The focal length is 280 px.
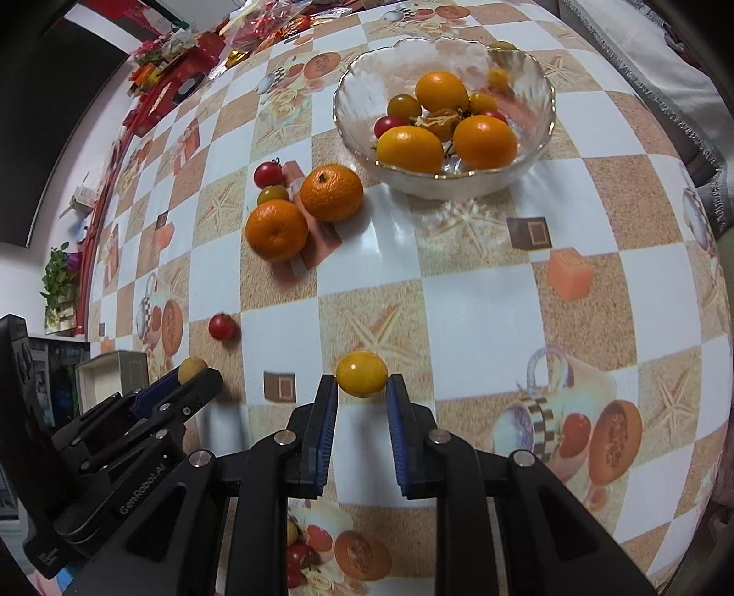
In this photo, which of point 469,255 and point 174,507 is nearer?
point 174,507

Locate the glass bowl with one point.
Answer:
[539,133]

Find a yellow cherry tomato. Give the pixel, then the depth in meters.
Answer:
(361, 374), 0.115 meters

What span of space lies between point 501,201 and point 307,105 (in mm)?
187

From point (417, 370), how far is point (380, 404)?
0.090 feet

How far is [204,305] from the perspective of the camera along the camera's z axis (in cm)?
20.5

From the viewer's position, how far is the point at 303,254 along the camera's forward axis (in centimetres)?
17.8

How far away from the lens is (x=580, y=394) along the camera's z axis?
113mm

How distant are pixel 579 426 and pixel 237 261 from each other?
0.824ft

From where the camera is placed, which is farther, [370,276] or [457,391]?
[370,276]

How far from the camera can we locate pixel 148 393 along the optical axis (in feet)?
0.47

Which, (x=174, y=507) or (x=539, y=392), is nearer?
(x=174, y=507)

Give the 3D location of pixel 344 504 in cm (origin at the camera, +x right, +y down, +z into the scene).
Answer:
(-1.0, 12.1, 14.8)

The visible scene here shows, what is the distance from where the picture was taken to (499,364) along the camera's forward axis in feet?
0.43

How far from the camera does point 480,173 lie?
96 millimetres

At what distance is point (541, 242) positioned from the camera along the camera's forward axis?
130 mm

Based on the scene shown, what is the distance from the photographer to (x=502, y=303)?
0.14 m

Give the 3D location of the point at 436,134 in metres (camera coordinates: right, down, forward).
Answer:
(0.044, -0.102, 0.133)

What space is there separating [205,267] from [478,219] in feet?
0.68
